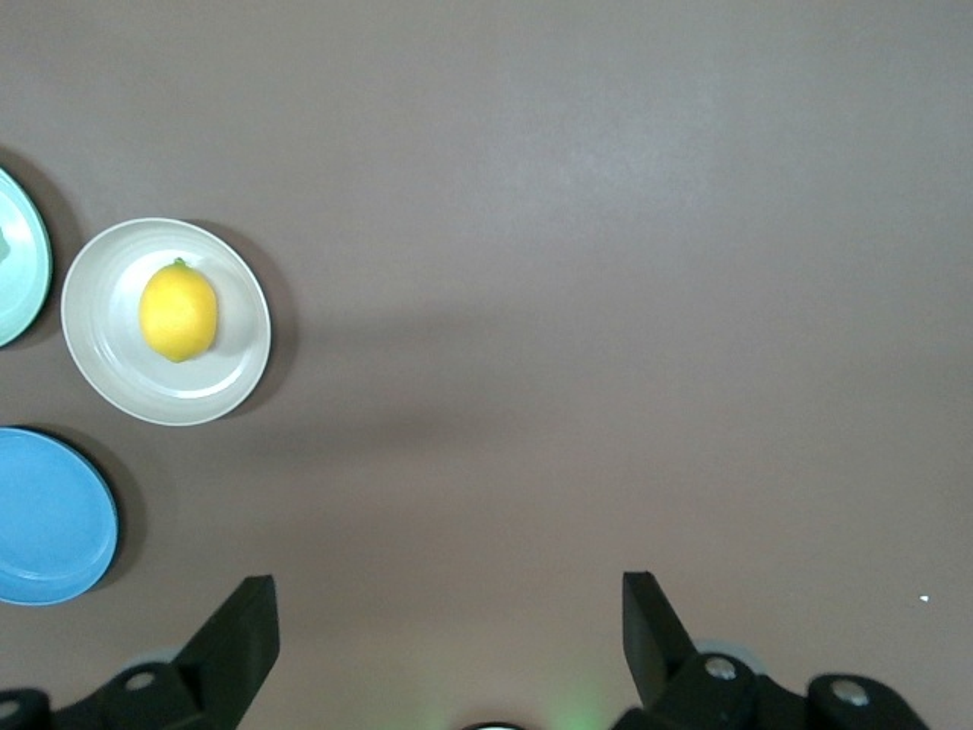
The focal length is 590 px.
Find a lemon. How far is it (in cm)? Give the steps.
Pixel: (177, 304)
Endpoints: (154, 274), (201, 352)
Size in the image = √((201 − 154)² + (352 − 274)²) = 91 px
Actual size ≈ 7.8 cm
Depth = focal length × actual size ÷ size in the image = 590 × 7.8 ÷ 91 = 50.6 cm
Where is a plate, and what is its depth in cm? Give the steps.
Pixel: (193, 391)
Endpoints: (63, 322), (269, 322)
Size in the image = 269 − 63 = 206 px
Actual size ≈ 19.7 cm
Depth = focal length × actual size ÷ size in the image = 590 × 19.7 ÷ 206 = 56.4 cm
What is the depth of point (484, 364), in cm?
58.0
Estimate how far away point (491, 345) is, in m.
0.576
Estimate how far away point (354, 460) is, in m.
0.605
